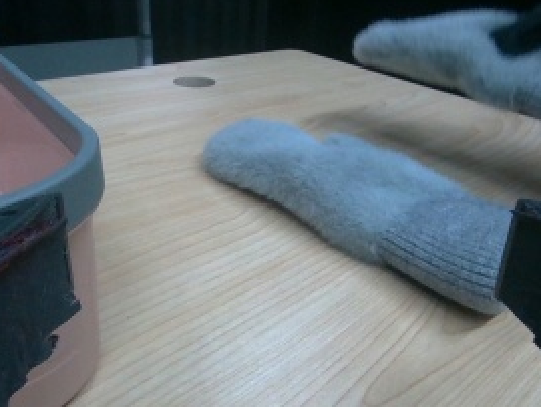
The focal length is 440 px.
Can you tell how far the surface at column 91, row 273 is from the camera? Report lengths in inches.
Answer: 5.5in.
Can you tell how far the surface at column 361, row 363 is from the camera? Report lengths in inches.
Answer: 7.1in.
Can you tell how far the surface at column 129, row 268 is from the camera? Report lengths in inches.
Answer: 8.5in.
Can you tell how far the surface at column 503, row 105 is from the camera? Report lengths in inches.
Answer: 11.8in.
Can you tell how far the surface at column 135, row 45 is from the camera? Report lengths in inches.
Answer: 59.9in.
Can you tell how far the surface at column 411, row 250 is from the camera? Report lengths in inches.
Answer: 8.5in.
